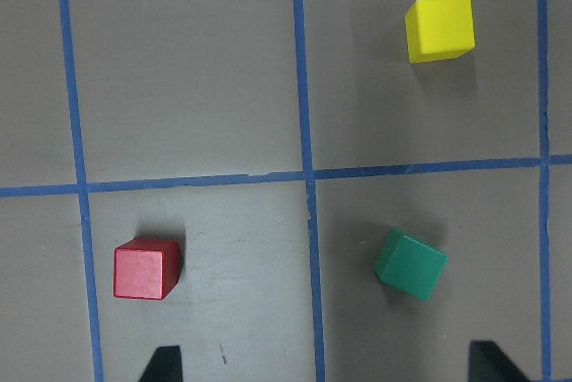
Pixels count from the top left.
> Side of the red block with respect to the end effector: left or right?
Left.
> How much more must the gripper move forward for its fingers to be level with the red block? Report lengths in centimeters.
28.1 centimeters.
